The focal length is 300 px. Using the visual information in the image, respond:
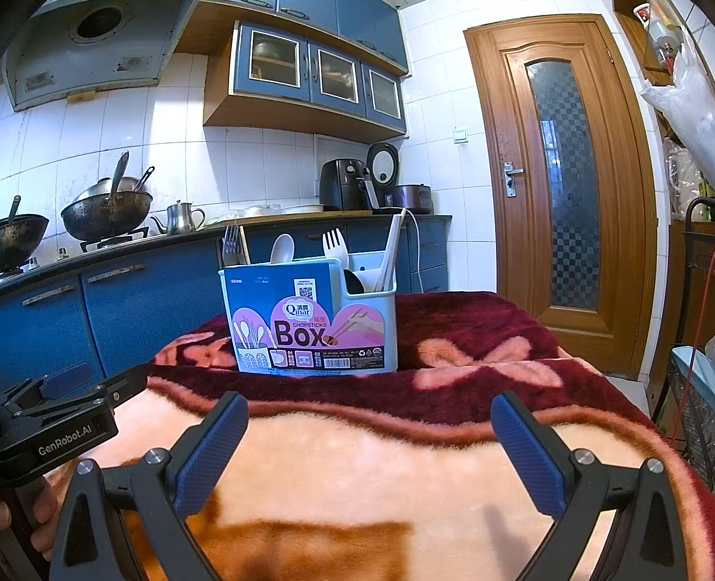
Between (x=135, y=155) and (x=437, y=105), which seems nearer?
(x=135, y=155)

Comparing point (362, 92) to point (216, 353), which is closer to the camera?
point (216, 353)

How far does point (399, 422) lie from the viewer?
8.00 inches

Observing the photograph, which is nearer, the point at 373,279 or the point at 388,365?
the point at 388,365

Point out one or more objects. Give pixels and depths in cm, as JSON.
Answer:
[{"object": "light utensil box", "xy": [313, 318], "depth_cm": 28.1}, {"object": "soft blanket", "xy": [367, 461], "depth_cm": 16.6}]

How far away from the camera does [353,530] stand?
111mm

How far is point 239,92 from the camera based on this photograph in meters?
0.86

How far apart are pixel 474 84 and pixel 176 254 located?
1.62 m

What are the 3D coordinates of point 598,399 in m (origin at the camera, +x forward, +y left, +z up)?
(0.171, -0.199, -0.086)

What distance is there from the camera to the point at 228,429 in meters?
0.09

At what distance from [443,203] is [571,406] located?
1.55 metres

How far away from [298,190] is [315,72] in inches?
24.58

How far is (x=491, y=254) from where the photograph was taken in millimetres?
1451

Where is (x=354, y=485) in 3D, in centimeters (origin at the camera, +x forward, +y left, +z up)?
(14.5, 0.3, -11.3)

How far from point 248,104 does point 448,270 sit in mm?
1335

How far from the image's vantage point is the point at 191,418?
0.22 metres

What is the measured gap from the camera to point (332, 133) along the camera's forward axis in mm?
1507

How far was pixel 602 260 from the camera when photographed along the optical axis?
3.411 ft
